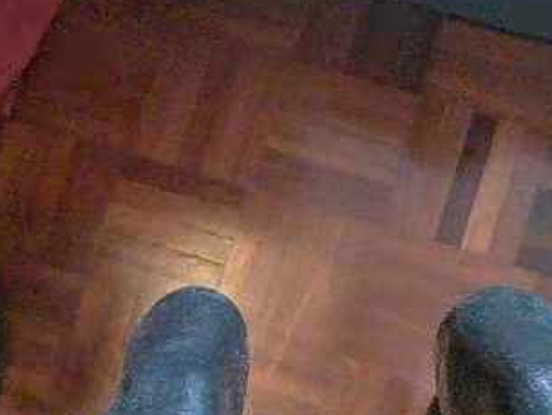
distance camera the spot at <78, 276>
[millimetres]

I'd estimate 701 millimetres.

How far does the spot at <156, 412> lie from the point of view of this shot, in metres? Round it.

That's 0.07 metres.

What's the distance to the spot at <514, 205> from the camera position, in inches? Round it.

Depth: 26 inches.

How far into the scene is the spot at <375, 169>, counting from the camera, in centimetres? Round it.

Roughly 68 centimetres.

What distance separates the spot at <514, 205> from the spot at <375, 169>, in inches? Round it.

Close to 5 inches.

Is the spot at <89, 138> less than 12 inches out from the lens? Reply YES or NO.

NO

